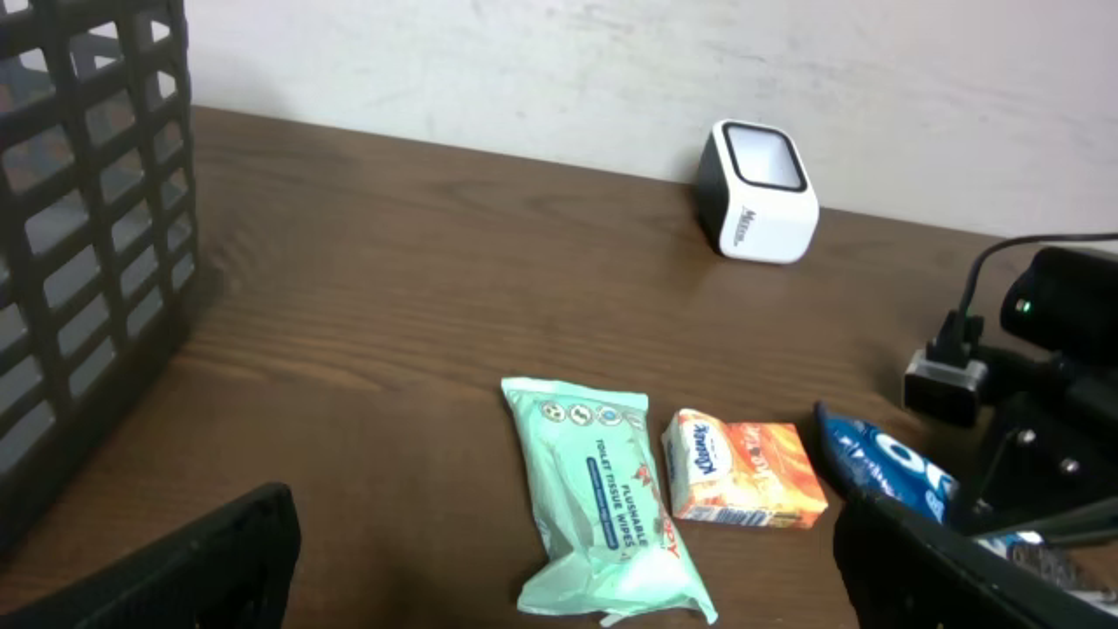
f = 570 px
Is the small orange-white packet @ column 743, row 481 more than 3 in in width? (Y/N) N
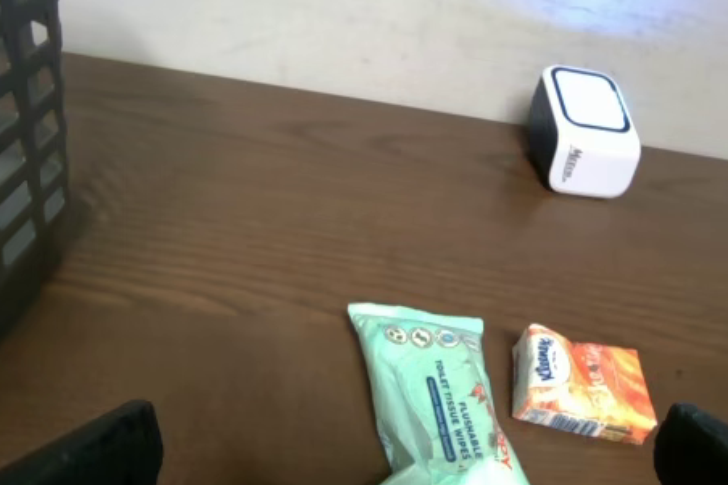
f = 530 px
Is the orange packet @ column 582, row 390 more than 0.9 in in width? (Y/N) Y
